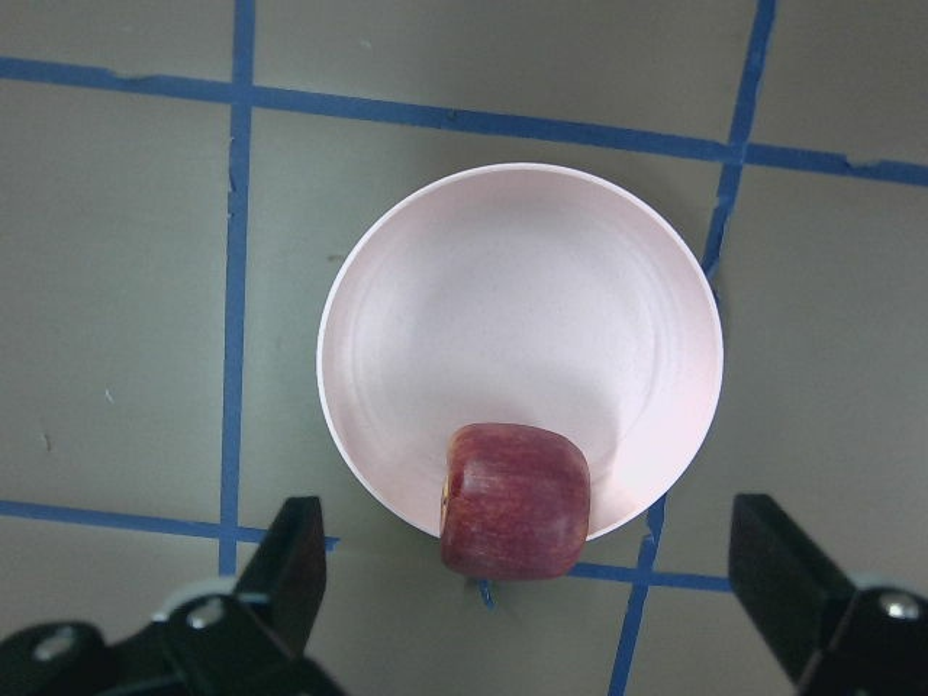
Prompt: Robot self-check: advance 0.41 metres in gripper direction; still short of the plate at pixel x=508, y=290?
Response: No.

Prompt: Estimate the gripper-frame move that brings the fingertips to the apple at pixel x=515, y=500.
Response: 0.003 metres right, 0.056 metres down and 0.126 metres forward.

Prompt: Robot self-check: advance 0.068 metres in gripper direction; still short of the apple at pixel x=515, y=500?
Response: Yes.

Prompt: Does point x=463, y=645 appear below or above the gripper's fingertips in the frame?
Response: Below.

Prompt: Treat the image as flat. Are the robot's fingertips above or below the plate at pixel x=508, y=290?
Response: Below.

